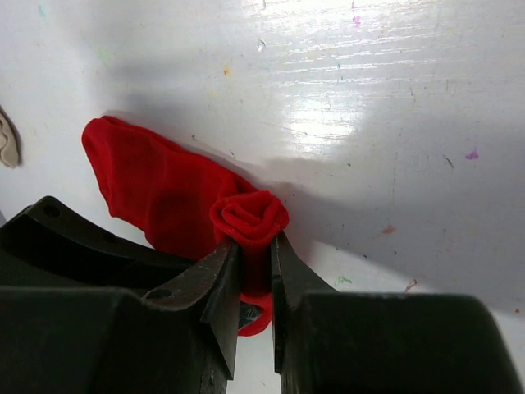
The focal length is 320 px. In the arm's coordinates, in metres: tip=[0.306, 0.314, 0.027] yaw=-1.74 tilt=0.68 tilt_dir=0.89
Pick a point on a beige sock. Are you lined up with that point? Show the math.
Beige sock: pixel (8, 143)
Going straight down, the gripper lands at: (276, 218)
Offset right in the picture ≈ -0.298 m
Offset up in the picture ≈ -0.025 m (as if seen from straight overhead; perspective puts the point's pixel above the landing spot)
Picture right, in the arm's axes = (cos(yaw), sin(yaw)) = (cos(-1.74), sin(-1.74)) = (-0.168, -0.986)
Picture up, in the arm's axes = (-sin(yaw), cos(yaw)) = (0.986, -0.168)
Move = offset right * picture right + offset up * picture up = -0.298 * (-0.168, -0.986) + (-0.025) * (0.986, -0.168) = (0.025, 0.298) m
New position = tip + move = (0.306, 0.314) + (0.025, 0.298) = (0.331, 0.612) m
Length of the move = sqrt(0.025^2 + 0.298^2) = 0.299 m
Lined up (within 0.02 m)? 0.299 >= 0.02, so no
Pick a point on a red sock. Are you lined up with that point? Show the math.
Red sock: pixel (174, 193)
Going straight down, the gripper lands at: (276, 218)
Offset right in the picture ≈ -0.059 m
Offset up in the picture ≈ 0.001 m
Picture right, in the arm's axes = (cos(yaw), sin(yaw)) = (cos(-1.74), sin(-1.74)) = (-0.168, -0.986)
Picture up, in the arm's axes = (-sin(yaw), cos(yaw)) = (0.986, -0.168)
Move = offset right * picture right + offset up * picture up = -0.059 * (-0.168, -0.986) + 0.001 * (0.986, -0.168) = (0.011, 0.058) m
New position = tip + move = (0.306, 0.314) + (0.011, 0.058) = (0.317, 0.372) m
Length of the move = sqrt(0.011^2 + 0.058^2) = 0.059 m
Lined up (within 0.02 m)? 0.059 >= 0.02, so no
